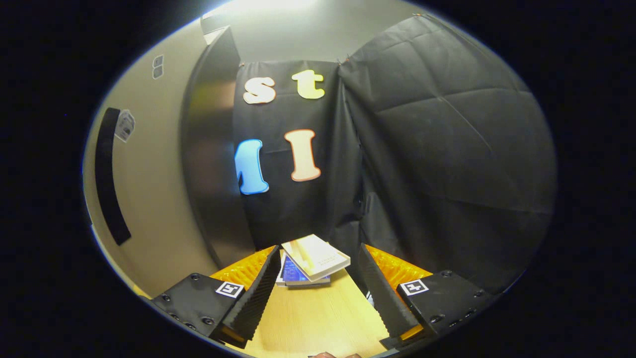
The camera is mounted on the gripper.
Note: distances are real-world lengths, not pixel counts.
<question>For the log: distance between the spot at pixel (421, 169) and the spot at pixel (327, 211)?</question>
<answer>56.6cm.</answer>
<question>Estimate how far from the lens the spot at pixel (252, 154) is.</question>
<answer>68.7cm.</answer>
<question>Of the spot at pixel (267, 287) and the spot at pixel (329, 77), is the latter farther from the camera? Reply YES or NO.</question>
<answer>YES.</answer>
<question>I'd like the distance from the camera to the spot at pixel (421, 169).</question>
<answer>46.7cm.</answer>
